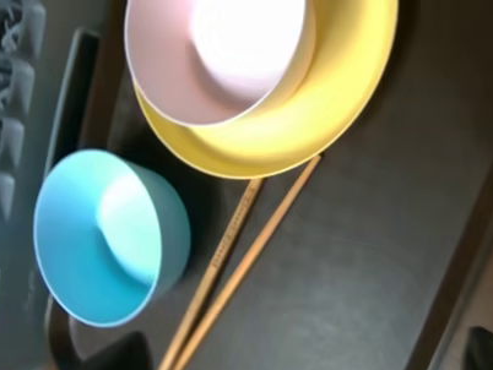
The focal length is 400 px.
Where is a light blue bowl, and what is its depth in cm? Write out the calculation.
Position in the image: (110, 221)
Edge pixels: (51, 289), (162, 177)
Span in pixels = √((162 − 51)² + (289 − 177)²) = 158 px
Real span ≈ 11.6 cm
Depth = focal length × real span / span in pixels = 400 × 11.6 / 158 = 29.4 cm
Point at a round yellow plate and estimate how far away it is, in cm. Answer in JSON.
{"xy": [252, 147], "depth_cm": 26.3}
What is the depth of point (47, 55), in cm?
27.0
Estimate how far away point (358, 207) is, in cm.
24.4
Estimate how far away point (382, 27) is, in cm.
21.9
